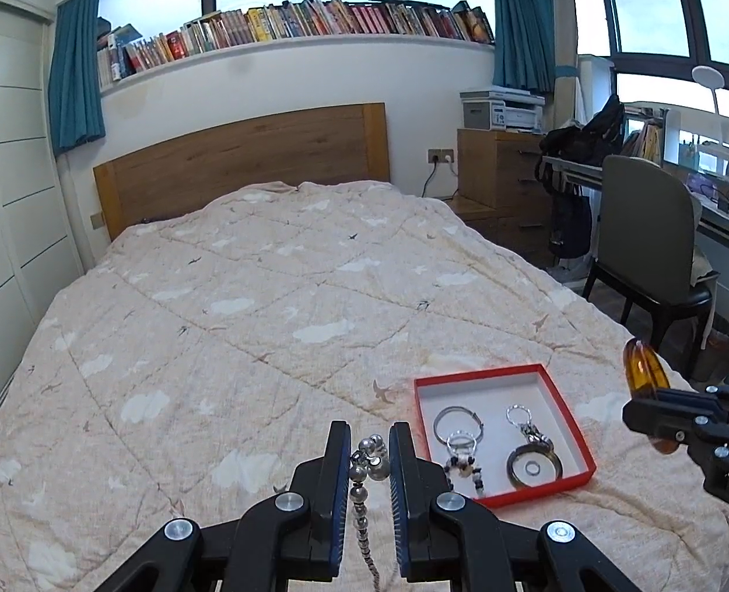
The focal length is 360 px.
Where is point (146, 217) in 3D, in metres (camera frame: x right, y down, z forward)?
(-1.145, -0.446, 1.620)

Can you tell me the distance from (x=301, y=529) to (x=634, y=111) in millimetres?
2145

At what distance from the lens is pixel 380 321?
726 mm

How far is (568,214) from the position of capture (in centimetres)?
161.5

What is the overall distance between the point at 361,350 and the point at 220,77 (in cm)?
167.8

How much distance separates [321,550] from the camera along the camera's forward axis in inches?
2.46

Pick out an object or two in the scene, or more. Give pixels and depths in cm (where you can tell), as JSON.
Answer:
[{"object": "beaded charm", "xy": [469, 471], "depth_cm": 39.5}, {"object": "beaded silver necklace", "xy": [358, 473]}, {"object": "large key ring", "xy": [458, 421]}, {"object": "round pendant keychain", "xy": [531, 465], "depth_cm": 39.0}, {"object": "quilt", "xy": [221, 305], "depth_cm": 83.7}, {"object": "chair", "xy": [647, 247], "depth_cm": 89.7}]

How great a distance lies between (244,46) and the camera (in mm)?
1458

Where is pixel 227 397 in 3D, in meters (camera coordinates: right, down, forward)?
(-0.224, 0.161, 0.540)

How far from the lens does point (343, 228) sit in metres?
1.239

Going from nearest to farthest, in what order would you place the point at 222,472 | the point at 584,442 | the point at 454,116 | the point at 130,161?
the point at 584,442, the point at 222,472, the point at 130,161, the point at 454,116

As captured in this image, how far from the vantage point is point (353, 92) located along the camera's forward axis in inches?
67.51

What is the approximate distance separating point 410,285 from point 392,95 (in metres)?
1.423

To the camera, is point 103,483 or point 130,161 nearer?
point 103,483

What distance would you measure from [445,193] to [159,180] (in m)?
1.628

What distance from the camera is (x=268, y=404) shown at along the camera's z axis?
0.523m

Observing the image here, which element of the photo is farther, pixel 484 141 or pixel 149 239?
pixel 484 141

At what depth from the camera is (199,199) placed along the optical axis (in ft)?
5.503
